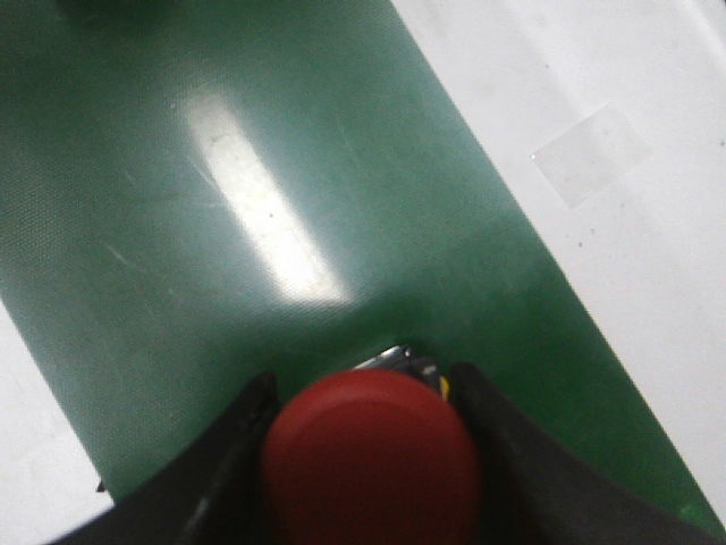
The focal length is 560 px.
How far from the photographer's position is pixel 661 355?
240mm

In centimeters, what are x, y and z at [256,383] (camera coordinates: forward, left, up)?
(10.5, 1.9, -2.3)

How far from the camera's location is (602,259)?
243 mm

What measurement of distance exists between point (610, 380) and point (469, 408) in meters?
0.091

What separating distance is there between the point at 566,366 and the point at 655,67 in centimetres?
16.5

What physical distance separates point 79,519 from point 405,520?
0.190 m

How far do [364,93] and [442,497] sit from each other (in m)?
0.125

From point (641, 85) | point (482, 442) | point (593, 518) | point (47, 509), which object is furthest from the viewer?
point (641, 85)

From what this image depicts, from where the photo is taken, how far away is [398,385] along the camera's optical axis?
93 mm

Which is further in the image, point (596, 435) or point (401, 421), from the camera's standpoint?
point (596, 435)

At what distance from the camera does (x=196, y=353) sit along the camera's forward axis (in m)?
0.163

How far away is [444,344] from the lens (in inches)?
6.56

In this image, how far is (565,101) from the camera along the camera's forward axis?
25.0 centimetres

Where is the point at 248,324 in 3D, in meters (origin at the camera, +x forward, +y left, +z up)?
(0.165, 0.033, -0.019)

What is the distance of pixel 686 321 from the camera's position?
0.242 metres

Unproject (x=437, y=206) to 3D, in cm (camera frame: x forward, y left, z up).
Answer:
(17.2, -2.4, 1.6)

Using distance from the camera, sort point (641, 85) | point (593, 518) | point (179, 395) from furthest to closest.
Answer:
point (641, 85), point (179, 395), point (593, 518)

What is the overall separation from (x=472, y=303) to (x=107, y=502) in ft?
0.547

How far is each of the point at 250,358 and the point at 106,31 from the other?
10.9 centimetres

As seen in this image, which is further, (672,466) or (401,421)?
(672,466)

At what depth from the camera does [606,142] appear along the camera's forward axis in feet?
0.818

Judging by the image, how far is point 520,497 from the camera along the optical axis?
71 mm

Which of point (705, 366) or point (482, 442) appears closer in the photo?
point (482, 442)
